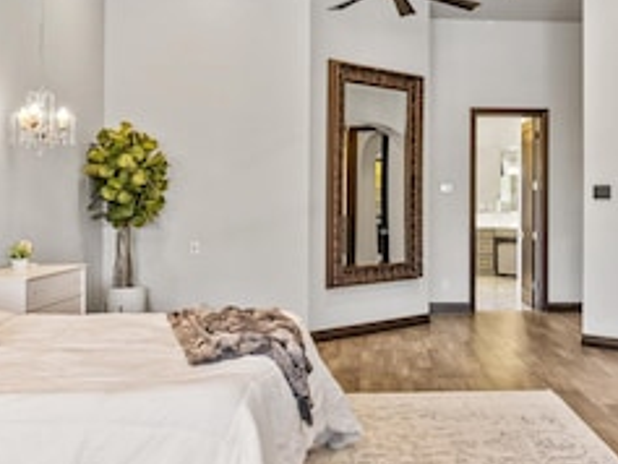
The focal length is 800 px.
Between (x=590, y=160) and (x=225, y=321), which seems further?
(x=590, y=160)

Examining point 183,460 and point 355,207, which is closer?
point 183,460

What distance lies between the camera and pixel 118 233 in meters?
6.55

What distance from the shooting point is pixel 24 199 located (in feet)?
18.0

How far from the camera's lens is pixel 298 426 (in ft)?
10.4

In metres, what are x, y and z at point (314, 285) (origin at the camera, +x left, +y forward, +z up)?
(-0.08, 7.03, -0.46)

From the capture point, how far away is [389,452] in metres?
3.97

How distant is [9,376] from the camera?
2.76 m

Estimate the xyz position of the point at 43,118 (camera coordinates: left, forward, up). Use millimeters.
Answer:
(1528, 5037, 677)

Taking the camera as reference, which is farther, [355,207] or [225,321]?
[355,207]

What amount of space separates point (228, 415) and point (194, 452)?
128 millimetres

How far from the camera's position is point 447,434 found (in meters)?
4.23

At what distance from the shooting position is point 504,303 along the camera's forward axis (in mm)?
9391

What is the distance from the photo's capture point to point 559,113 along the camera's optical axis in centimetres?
874

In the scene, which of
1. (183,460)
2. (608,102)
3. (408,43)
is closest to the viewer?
(183,460)

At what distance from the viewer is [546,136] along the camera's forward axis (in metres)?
8.75

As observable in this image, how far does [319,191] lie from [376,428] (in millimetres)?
3111

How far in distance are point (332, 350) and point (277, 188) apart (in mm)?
1427

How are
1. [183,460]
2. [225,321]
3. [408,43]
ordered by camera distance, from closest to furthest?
1. [183,460]
2. [225,321]
3. [408,43]

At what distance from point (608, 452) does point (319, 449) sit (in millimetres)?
1429

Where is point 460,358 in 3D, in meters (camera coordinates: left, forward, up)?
(-1.22, 6.31, -1.01)

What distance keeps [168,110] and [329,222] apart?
1664 millimetres

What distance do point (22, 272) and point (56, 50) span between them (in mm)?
1916
